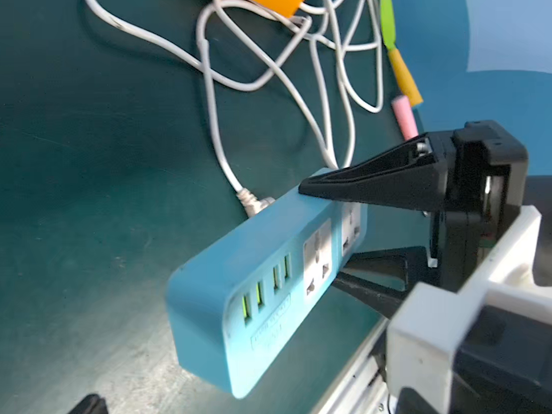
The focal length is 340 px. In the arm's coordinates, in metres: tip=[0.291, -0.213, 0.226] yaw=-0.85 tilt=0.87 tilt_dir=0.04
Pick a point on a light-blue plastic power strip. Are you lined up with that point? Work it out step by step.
Light-blue plastic power strip: at (241, 296)
Spot straight below the gripper: (170, 354)
Offset right in the image ≈ 0.016 m
Offset up in the image ≈ 0.023 m
Image right, in the arm's axes = (cos(yaw), sin(yaw)) = (cos(-0.85), sin(-0.85)) = (0.660, -0.751)
Image up, in the arm's axes = (-sin(yaw), cos(yaw)) = (0.751, 0.660)
Move = offset right × image right + offset up × image up = 0.016 × (0.660, -0.751) + 0.023 × (0.751, 0.660) = (0.028, 0.003) m
Target = tip + move = (0.291, -0.213) + (0.028, 0.003) = (0.319, -0.210) m
Distance to move = √(0.028² + 0.003²) = 0.028 m
Lined up (within 0.02 m)? 0.028 ≥ 0.02, so no
